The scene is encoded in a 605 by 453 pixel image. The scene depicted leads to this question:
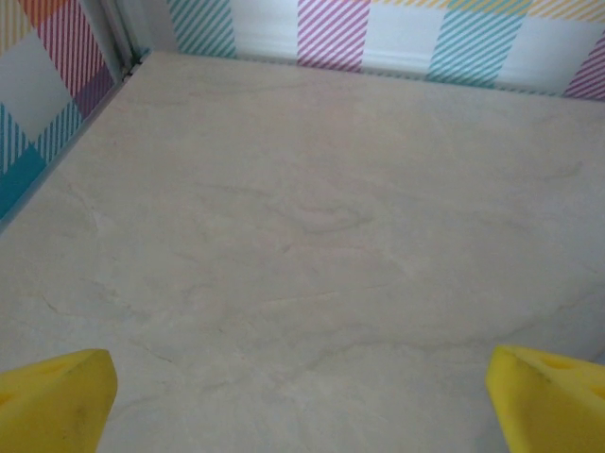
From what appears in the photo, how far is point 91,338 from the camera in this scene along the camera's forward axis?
0.276 m

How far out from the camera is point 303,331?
280 millimetres

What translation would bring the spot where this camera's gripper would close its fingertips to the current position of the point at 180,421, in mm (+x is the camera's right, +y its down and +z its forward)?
(-78, 93, 151)

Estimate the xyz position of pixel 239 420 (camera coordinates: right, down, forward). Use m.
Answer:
(-0.038, 0.128, 0.244)

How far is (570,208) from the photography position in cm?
35.1

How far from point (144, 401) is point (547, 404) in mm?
249

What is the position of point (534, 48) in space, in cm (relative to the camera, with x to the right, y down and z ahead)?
(28.4, -21.5, 43.9)

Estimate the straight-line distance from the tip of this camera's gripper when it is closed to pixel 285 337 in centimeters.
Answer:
19.1

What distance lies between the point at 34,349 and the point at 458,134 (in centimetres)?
44.6

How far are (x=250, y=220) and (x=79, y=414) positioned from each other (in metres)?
0.266

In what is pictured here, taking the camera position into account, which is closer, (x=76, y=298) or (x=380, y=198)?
(x=76, y=298)

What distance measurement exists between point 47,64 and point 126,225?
0.244 metres

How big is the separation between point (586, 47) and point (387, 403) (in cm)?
46.5

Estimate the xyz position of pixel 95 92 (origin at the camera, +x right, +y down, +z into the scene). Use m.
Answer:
(-0.278, -0.187, 0.506)

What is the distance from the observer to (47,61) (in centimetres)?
42.4

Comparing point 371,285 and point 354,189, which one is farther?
point 354,189

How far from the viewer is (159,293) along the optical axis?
29.8cm

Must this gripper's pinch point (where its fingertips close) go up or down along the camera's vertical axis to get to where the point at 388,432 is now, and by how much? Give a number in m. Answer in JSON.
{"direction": "down", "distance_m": 0.099}

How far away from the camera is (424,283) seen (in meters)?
0.304

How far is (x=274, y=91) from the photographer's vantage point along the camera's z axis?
461 millimetres

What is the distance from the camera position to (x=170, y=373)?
26.1cm

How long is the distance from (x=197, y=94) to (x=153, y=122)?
2.65 inches

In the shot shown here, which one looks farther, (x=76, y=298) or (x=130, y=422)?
(x=76, y=298)

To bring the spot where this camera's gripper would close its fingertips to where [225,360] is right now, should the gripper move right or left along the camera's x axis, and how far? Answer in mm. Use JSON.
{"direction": "left", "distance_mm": 52}

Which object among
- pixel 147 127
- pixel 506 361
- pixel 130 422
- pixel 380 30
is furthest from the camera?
pixel 380 30

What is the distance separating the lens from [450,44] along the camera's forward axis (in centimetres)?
45.4

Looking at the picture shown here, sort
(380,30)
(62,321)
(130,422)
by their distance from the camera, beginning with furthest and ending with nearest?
1. (380,30)
2. (62,321)
3. (130,422)
